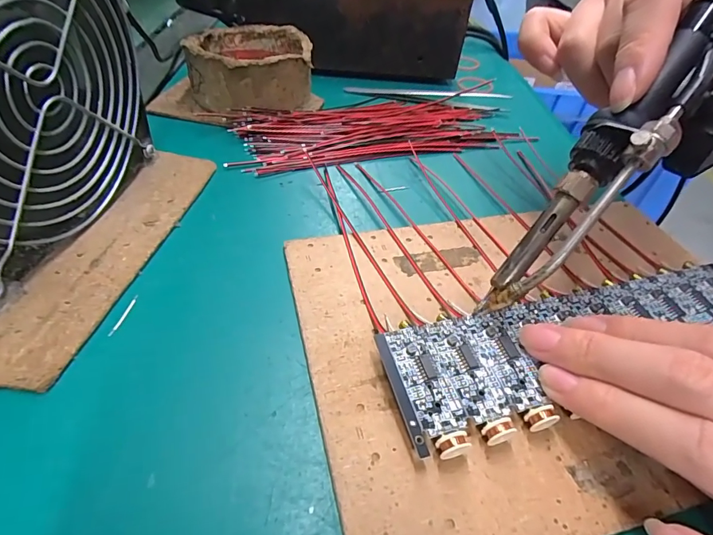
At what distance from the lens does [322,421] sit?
0.135 m

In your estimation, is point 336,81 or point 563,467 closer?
point 563,467

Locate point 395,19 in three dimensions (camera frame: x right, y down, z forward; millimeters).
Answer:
(31, -193, 318)

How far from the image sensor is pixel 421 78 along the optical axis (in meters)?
0.350

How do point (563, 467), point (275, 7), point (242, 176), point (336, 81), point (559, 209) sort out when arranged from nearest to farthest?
1. point (563, 467)
2. point (559, 209)
3. point (242, 176)
4. point (275, 7)
5. point (336, 81)

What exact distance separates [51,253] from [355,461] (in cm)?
14.7

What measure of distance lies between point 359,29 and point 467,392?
290 mm

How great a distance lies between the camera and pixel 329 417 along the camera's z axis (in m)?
0.137

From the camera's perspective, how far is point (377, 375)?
5.88 inches

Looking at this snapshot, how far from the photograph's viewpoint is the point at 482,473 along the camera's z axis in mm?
129

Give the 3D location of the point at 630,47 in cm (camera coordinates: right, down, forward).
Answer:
(9.6, -7.7, 14.5)

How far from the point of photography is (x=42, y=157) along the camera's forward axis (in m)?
0.153

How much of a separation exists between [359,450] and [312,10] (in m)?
0.302

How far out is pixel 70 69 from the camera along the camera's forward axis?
0.514 feet

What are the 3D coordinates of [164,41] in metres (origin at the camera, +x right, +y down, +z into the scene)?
(-0.175, -0.206, 0.370)

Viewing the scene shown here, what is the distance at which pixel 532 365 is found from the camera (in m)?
0.149

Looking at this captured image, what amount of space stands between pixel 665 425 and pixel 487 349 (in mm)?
52

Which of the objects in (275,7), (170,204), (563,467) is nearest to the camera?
(563,467)

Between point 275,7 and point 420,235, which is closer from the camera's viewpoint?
point 420,235

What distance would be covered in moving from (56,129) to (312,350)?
0.419 feet

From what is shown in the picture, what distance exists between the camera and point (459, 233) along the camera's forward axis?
209mm

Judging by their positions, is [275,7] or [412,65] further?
[412,65]

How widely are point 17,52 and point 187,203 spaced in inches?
3.44
